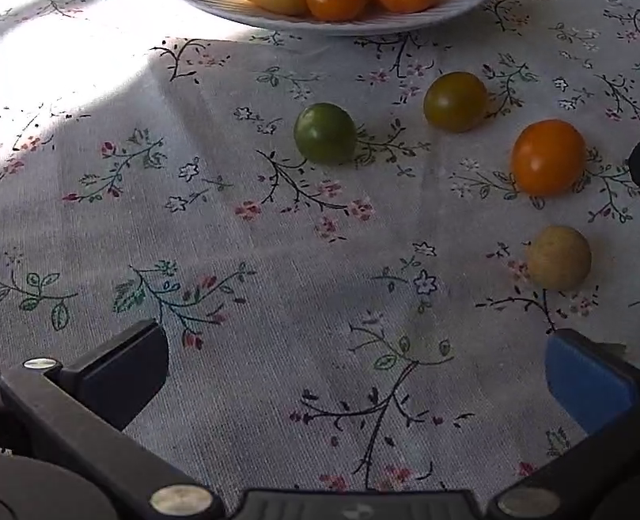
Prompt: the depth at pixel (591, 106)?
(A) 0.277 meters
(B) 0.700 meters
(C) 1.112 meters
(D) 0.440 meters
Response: (A) 0.277 meters

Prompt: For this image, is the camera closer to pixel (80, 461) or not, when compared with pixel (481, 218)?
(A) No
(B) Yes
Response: (B) Yes

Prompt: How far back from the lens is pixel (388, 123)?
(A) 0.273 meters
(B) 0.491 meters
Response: (A) 0.273 meters

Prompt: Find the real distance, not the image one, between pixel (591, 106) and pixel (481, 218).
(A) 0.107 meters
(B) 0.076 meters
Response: (A) 0.107 meters

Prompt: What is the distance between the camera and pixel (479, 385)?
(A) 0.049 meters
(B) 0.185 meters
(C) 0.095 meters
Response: (B) 0.185 meters

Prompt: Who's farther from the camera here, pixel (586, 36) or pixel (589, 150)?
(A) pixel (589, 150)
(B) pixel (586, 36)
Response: (B) pixel (586, 36)

